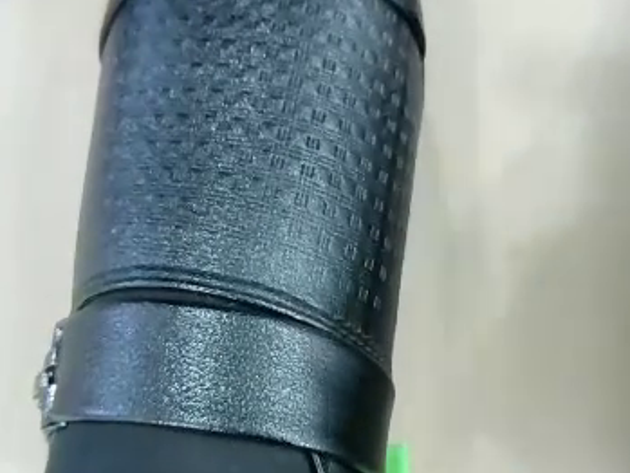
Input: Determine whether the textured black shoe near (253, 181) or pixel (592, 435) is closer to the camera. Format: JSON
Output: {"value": "textured black shoe near (253, 181)"}
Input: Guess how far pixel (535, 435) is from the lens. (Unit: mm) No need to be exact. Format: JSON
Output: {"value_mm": 240}
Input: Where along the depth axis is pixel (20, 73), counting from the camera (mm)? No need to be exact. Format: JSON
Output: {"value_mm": 244}
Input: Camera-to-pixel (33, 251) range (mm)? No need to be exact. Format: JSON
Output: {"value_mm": 259}
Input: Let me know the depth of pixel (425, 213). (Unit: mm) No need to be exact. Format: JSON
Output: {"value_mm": 231}
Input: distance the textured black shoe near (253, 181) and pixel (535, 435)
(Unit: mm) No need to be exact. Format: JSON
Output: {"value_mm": 183}
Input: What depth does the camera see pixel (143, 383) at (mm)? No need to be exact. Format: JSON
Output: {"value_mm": 98}
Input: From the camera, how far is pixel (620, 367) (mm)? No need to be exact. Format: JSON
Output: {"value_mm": 229}
